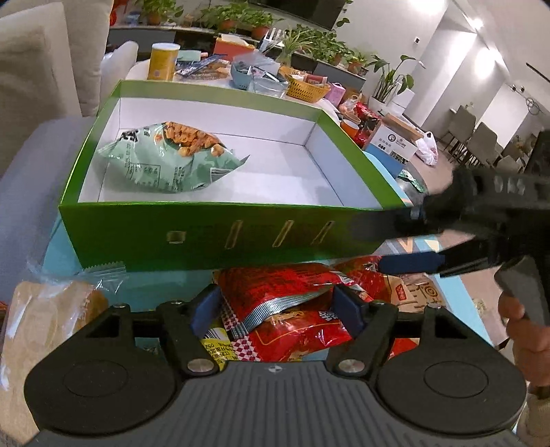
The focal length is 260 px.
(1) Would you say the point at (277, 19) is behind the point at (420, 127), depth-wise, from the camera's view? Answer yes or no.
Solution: no
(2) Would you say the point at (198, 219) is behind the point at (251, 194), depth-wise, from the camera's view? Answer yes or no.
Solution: no
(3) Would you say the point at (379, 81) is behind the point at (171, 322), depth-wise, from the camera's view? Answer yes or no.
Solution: yes
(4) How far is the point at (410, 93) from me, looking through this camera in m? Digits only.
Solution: 2.54
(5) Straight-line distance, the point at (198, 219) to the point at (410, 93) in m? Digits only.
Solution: 3.41
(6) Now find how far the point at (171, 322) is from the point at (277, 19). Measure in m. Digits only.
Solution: 2.59
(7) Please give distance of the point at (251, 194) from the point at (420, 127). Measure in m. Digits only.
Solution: 4.38
